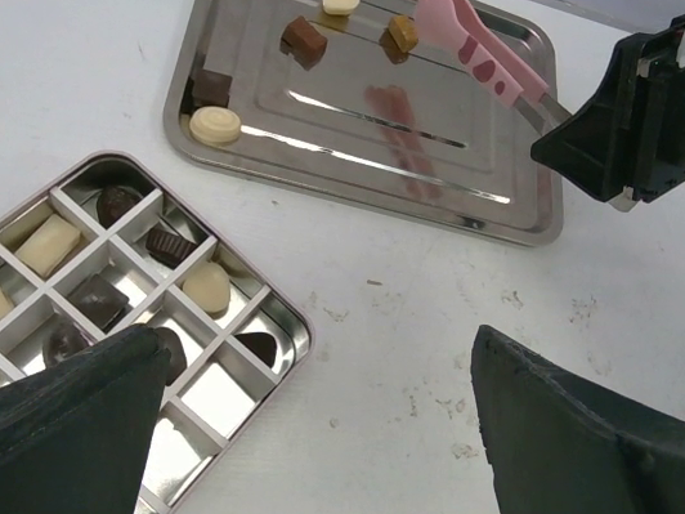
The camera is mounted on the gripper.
**Which lies at the greater depth: the point at x=510, y=366 or the point at x=353, y=229?**
point at x=353, y=229

**From the point at x=671, y=65, how far is the point at x=174, y=412, in cm? Digits only.**
33.5

**Judging from the image, how far is the point at x=353, y=229 from the point at x=493, y=307, in cm? Digits only.**
13.1

**For this image, determine the depth of the point at x=174, y=412. In cm, please. Digits only.**
31.7

**50 cm — is the point at x=53, y=321 closer than that to the camera? Return a boolean.**
True

**What is the distance between the camera and the point at x=102, y=117, in cm? Digits only.**
40.8

**How far does the point at x=493, y=307 lie from the point of view of this shot, in cm? Digits only.**
45.4

